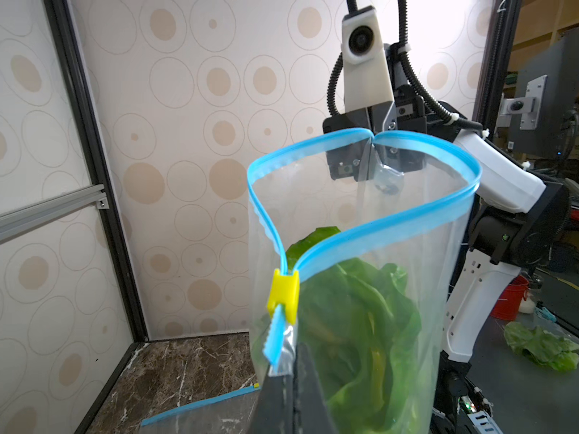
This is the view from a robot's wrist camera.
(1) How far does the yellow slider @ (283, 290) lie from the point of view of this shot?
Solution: Roughly 10.0 cm from the viewpoint.
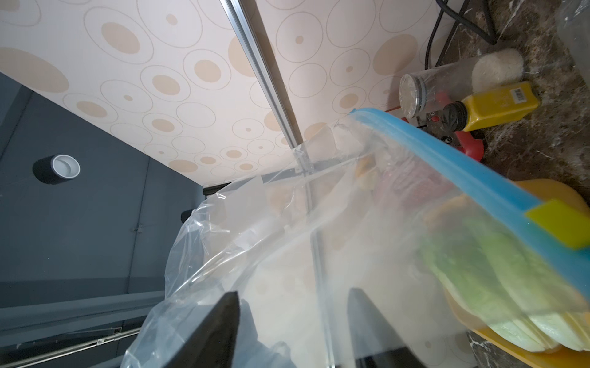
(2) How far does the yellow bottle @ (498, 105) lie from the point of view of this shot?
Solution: Roughly 29.7 cm from the viewpoint.
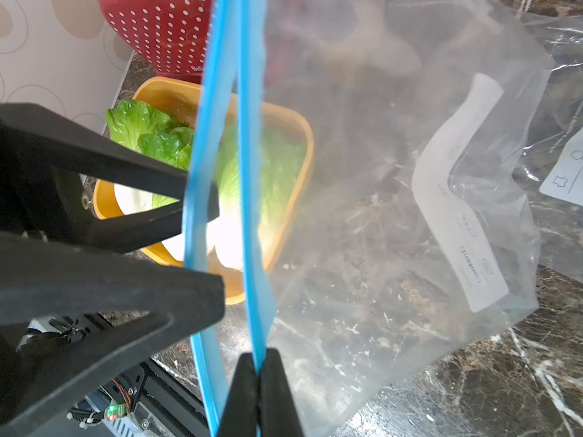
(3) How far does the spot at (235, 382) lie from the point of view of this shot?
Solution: Roughly 7.8 cm from the viewpoint.
